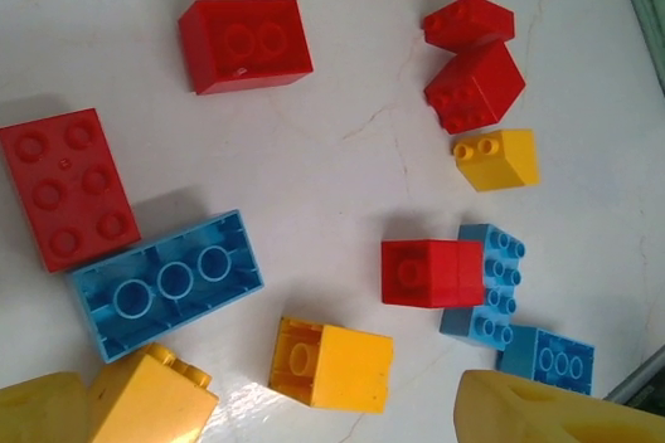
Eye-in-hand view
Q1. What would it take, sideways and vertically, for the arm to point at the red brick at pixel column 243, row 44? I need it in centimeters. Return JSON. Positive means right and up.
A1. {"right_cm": -1.0, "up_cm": 4.7}

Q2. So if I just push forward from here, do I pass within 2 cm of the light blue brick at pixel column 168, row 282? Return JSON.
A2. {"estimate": false}

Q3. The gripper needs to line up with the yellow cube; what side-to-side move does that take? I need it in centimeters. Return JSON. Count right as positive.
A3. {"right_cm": 2.5}

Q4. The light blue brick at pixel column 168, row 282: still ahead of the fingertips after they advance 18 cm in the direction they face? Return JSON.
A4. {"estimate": false}

